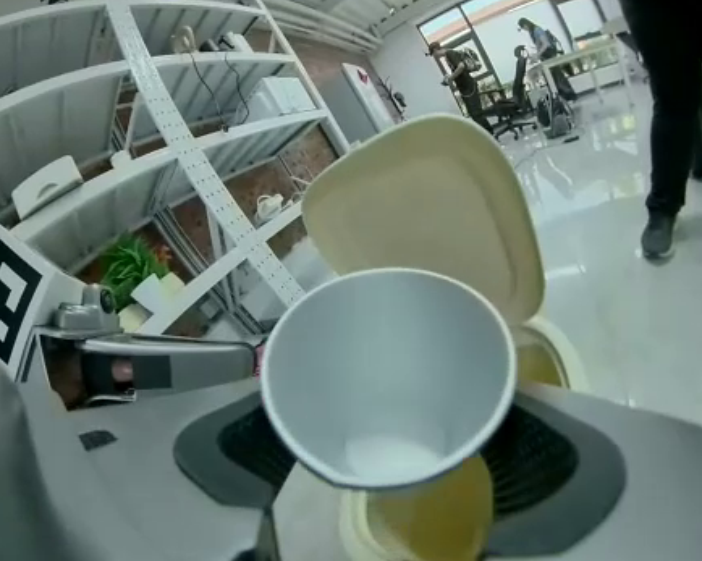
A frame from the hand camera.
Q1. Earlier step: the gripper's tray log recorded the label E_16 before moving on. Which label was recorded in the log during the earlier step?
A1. The label recorded was E_16.

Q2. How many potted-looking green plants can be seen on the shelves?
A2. There is one green plant on the shelves.

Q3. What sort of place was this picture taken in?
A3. An indoor workspace with metal shelving

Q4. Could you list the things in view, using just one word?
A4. Cup

Q5. Measure pixel (384, 225) to the lid at (434, 207), straight line.
A5. 1.9 inches

